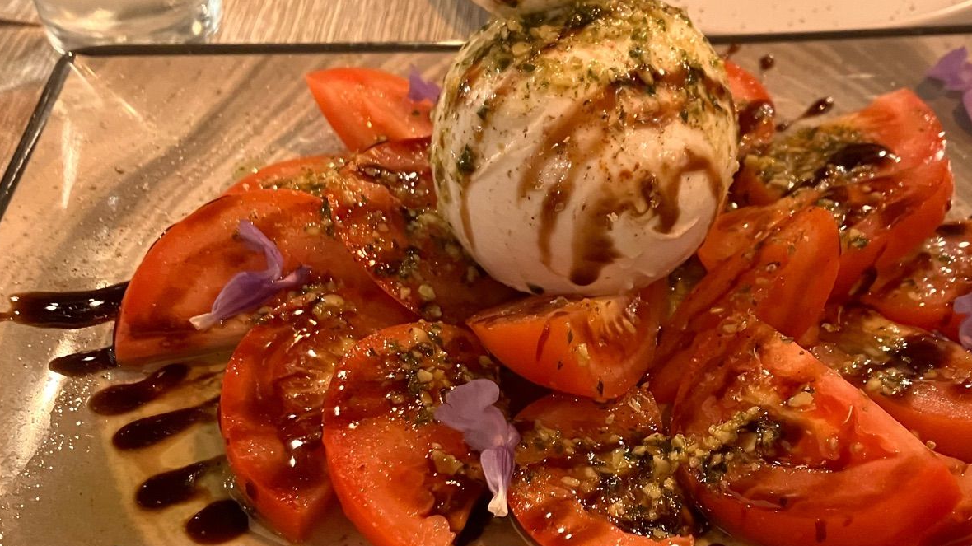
the tomato wedge at pixel (804, 455) range from camera ... 31.7 cm
the edible flower garnish at pixel (483, 435) range from camera ... 32.4 cm
estimated depth of the burrata ball at pixel (583, 145) ... 33.7 cm
depth at the spot at pixel (166, 350) ... 35.9 cm
the spot at pixel (567, 266) z-depth ... 35.2 cm
the spot at pixel (241, 278) observed depth ... 35.8 cm
the burrata ball at pixel (583, 145) → the edible flower garnish at pixel (483, 435) length ... 7.2 cm
